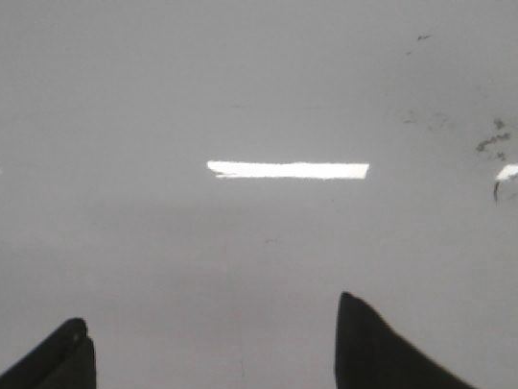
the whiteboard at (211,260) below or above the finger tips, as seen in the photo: above
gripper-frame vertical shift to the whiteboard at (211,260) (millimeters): down by 82
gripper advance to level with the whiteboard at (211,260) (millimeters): 222
